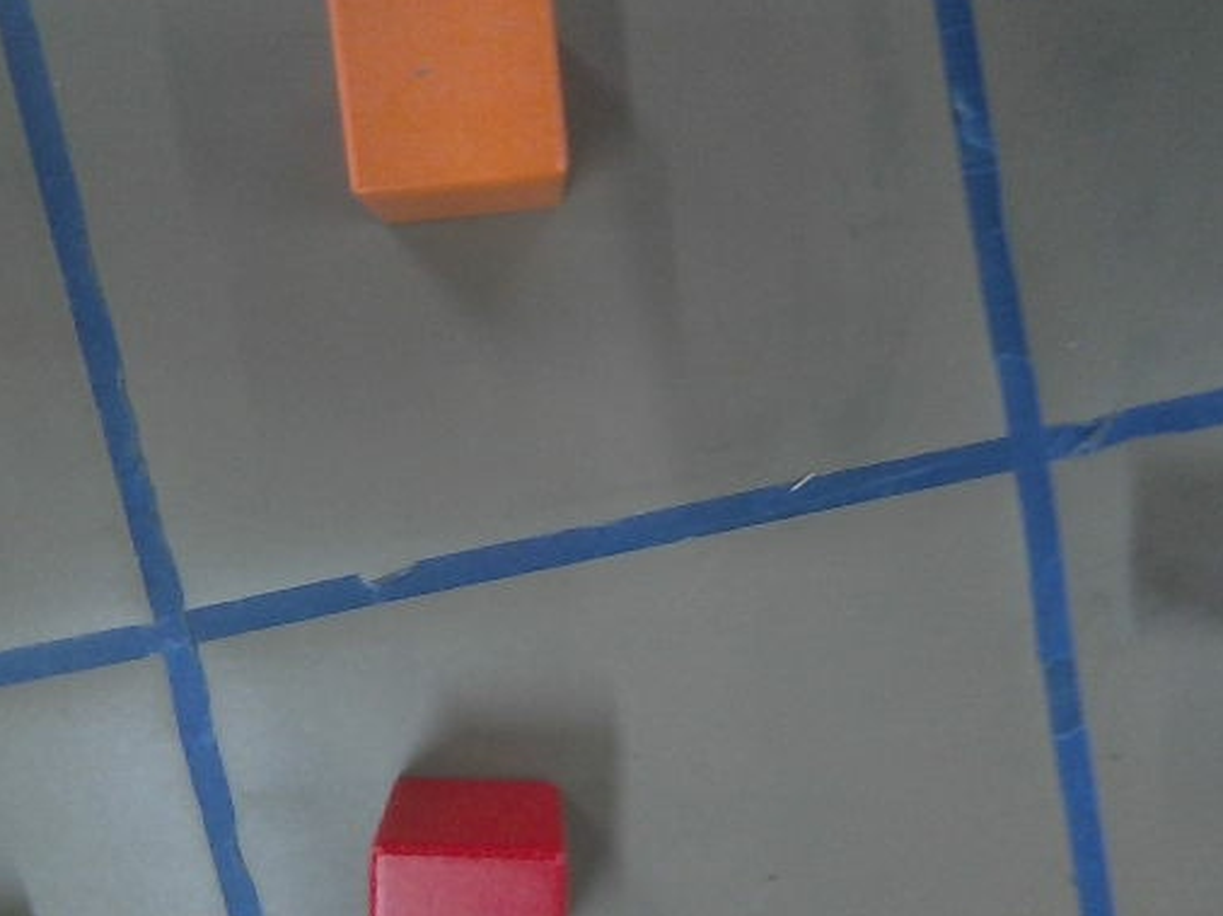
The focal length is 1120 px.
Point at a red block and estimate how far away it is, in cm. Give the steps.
Position in the image: (470, 861)
Opposite edges: (371, 903), (566, 903)
Apparent size = 566 − 371 = 195 px
True size ≈ 4.8 cm
Depth = focal length × true size / apparent size = 1120 × 4.8 / 195 = 27.6 cm
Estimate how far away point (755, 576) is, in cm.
31.7
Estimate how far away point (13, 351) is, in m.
0.304
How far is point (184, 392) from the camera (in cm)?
30.6
